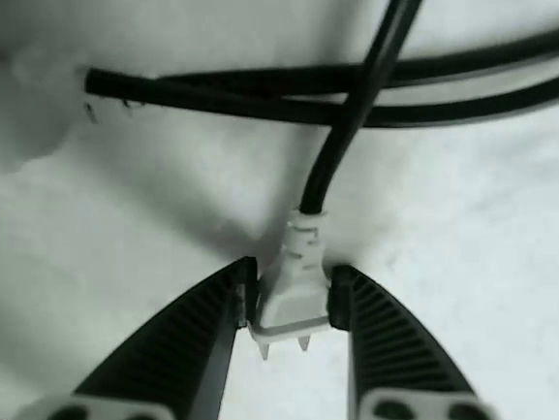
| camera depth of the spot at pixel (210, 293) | 4.4 inches |
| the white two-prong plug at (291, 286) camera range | 4.6 inches |
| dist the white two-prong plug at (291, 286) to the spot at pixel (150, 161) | 1.9 inches |
